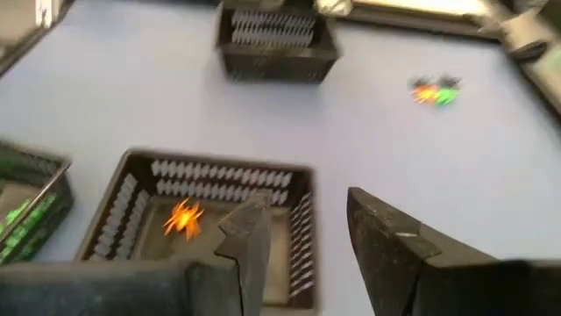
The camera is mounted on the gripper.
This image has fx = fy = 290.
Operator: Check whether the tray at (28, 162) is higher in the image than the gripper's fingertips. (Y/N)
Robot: Y.
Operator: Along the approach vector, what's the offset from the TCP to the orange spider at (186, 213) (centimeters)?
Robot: Roughly 11.9 centimeters.
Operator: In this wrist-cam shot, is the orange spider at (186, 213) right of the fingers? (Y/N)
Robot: N
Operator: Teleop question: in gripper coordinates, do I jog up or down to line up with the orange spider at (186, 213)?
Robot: You'd move down.
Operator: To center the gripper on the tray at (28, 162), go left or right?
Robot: Should be left.
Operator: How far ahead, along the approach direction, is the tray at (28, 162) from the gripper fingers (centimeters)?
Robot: About 11.4 centimeters.
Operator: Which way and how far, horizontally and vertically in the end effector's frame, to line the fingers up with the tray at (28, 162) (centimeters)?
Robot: Move the gripper 21.3 centimeters left and 2.9 centimeters down.
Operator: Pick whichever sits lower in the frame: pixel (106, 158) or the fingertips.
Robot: In the frame, the fingertips appear lower than pixel (106, 158).
